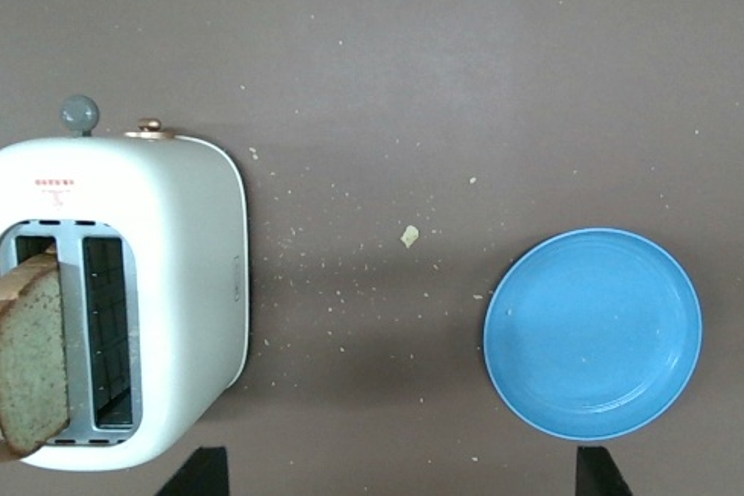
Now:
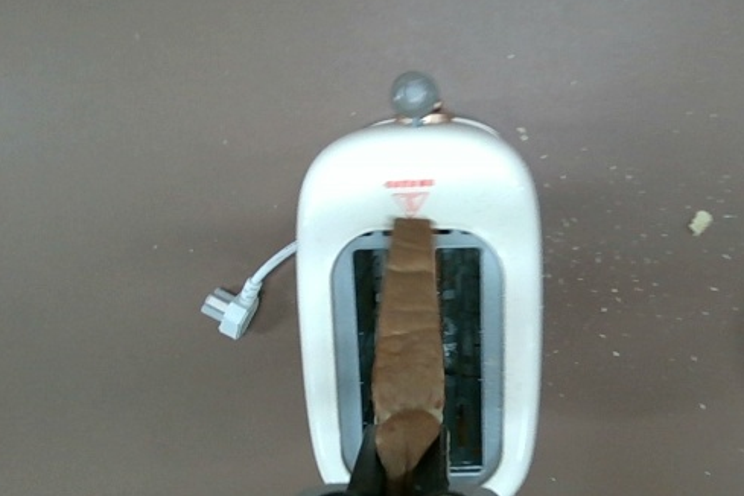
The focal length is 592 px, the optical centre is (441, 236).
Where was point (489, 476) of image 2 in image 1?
[135, 433]
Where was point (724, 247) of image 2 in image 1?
[433, 258]
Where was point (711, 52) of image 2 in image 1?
[414, 91]
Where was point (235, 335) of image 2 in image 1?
out of view
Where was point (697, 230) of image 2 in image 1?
[407, 242]
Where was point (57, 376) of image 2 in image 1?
out of view
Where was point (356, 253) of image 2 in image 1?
[19, 238]
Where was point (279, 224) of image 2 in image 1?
hidden
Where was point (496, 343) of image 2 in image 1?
[135, 317]
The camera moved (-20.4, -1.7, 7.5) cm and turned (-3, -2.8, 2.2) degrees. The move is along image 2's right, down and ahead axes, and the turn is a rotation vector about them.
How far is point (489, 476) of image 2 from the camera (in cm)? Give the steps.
Match in image 1: (135, 433)
Lens distortion: small
Corrected for the turn = (135, 433) rotated by (3, 2.8, -2.2) degrees = (182, 406)
Shift in x = 182 - 489 = -307 px
Pixels from centre = 182 - 441 = -259 px
Depth = (focal length · move right - pixels from centre · move ahead) / shift = (592 · (-20.4) - (-259) · 7.5) / (-307) = (-12076.8 - (-1942.5)) / (-307) = -10134.3 / (-307) = 33.0 cm
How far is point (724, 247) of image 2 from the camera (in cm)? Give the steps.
Match in image 1: (433, 258)
Lens distortion: small
Corrected for the turn = (433, 258) rotated by (3, 2.8, -2.2) degrees = (462, 227)
Shift in x = 462 - 724 = -262 px
Pixels from centre = 462 - 441 = 21 px
Depth = (focal length · move right - pixels from centre · move ahead) / shift = (592 · (-20.4) - 21 · 7.5) / (-262) = (-12076.8 - 157.5) / (-262) = -12234.3 / (-262) = 46.7 cm
